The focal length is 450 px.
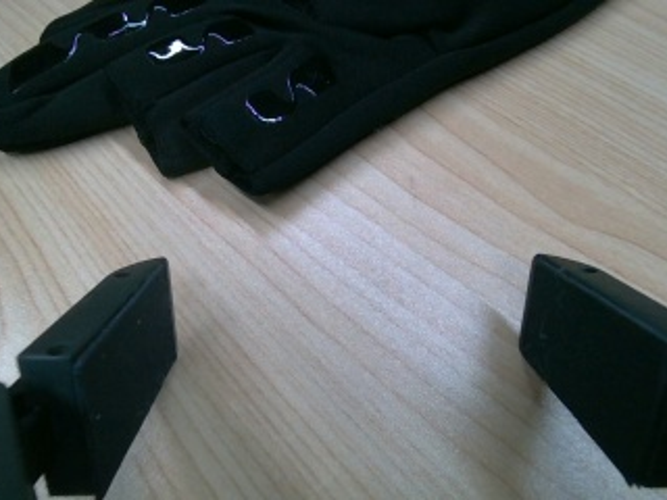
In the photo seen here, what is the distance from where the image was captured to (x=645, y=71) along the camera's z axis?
0.152 meters

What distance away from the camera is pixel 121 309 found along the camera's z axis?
67mm

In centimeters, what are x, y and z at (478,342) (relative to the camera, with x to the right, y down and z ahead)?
(3.3, 2.1, 10.5)

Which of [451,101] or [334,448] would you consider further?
[451,101]

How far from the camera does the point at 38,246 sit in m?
0.111

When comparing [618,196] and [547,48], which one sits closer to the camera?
[618,196]

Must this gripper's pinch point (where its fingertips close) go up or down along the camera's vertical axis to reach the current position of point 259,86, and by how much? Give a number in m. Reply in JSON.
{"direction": "up", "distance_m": 0.050}

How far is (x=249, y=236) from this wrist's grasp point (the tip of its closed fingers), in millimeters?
27

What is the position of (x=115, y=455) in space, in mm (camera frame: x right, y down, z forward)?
(-32, 30, 64)

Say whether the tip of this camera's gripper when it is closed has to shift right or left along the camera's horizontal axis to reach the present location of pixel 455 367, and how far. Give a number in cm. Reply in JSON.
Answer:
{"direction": "right", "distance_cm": 2.4}

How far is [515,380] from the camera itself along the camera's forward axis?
10.2 centimetres

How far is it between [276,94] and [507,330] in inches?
3.24

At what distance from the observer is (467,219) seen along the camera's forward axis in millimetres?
121

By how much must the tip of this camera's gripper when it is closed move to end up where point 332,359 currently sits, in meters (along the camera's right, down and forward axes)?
(-0.003, 0.018, -0.011)

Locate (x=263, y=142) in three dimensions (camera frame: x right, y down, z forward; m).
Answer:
(-0.018, -0.027, 0.114)

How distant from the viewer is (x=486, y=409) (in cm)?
9.8

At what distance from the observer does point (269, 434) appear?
0.306ft

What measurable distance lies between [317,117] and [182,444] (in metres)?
0.085

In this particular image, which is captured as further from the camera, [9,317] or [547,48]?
[547,48]

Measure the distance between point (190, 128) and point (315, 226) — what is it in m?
0.041

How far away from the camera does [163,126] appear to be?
0.384 ft

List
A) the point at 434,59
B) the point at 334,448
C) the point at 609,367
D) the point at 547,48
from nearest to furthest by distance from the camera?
1. the point at 609,367
2. the point at 334,448
3. the point at 434,59
4. the point at 547,48

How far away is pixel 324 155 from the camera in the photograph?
4.75 inches

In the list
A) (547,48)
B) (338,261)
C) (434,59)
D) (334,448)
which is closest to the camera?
(334,448)

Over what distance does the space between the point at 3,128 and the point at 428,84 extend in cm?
11.9

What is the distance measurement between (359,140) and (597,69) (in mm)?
85

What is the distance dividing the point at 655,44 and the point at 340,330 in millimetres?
149
